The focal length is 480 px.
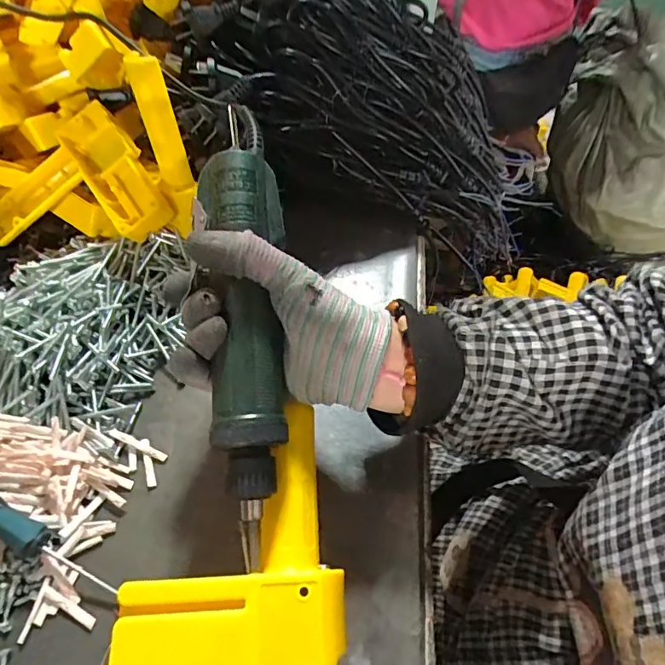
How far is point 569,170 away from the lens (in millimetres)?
1382

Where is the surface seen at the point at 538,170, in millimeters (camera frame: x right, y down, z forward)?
(724, -568, 1678)

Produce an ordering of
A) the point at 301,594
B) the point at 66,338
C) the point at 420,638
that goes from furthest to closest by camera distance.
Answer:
1. the point at 66,338
2. the point at 420,638
3. the point at 301,594

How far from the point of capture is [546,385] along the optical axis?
0.959ft

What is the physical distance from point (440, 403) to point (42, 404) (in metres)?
0.273

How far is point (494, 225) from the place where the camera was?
1.954 feet

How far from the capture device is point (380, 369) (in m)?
0.271

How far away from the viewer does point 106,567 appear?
0.296 meters

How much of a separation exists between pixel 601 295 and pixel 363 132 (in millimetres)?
260

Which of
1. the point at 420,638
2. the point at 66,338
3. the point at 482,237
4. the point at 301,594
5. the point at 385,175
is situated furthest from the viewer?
the point at 482,237

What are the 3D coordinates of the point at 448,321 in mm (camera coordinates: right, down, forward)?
(71, -6, 290)

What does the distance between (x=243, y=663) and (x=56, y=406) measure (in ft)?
0.709

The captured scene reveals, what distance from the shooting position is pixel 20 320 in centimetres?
35.5

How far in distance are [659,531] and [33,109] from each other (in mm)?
621

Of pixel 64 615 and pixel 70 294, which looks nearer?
pixel 64 615

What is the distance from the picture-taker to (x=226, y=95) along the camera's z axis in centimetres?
38.8

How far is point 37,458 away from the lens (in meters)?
0.316

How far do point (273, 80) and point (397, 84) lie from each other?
0.133 meters

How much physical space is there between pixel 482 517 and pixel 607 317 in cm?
21.7

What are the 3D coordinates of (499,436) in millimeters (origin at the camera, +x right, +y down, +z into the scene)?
(113, 70, 323)

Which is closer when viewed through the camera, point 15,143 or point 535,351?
point 535,351

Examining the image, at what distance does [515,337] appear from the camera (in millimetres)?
299

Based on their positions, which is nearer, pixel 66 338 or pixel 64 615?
pixel 64 615
